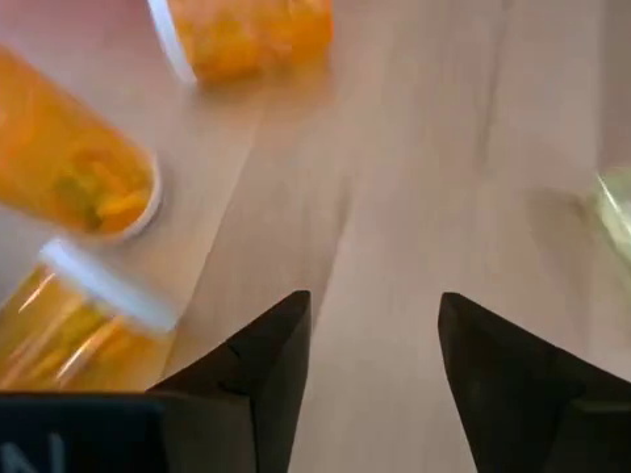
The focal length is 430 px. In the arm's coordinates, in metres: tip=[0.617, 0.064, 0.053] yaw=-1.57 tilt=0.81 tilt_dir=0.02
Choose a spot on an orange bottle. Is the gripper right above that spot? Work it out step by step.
Orange bottle: at (226, 37)
Going straight down, the gripper lands at: (370, 349)
Error right in the picture: about -0.055 m
Error up in the picture: about 0.117 m
Picture right, in the arm's axes = (cos(yaw), sin(yaw)) = (cos(-1.57), sin(-1.57)) = (0.001, -1.000)
Picture up, in the arm's axes = (-sin(yaw), cos(yaw)) = (1.000, 0.001)
Move = error right * picture right + error up * picture up = -0.055 * (0.001, -1.000) + 0.117 * (1.000, 0.001) = (0.117, 0.055) m
Goal = tip + move = (0.617, 0.064) + (0.117, 0.055) = (0.734, 0.119) m
Length of the move = sqrt(0.117^2 + 0.055^2) = 0.129 m
Lined up (within 0.02 m)? 0.129 >= 0.02, so no
